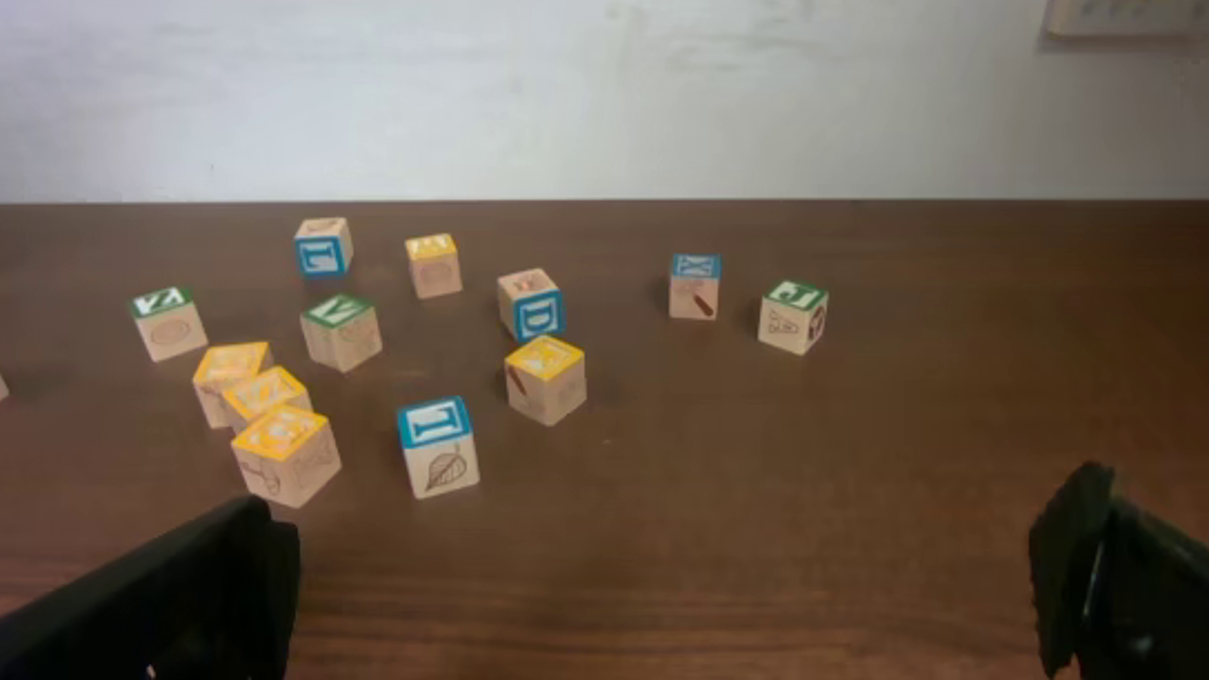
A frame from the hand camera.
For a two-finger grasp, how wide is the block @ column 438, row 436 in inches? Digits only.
1.2
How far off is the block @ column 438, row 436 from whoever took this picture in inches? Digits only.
12.7
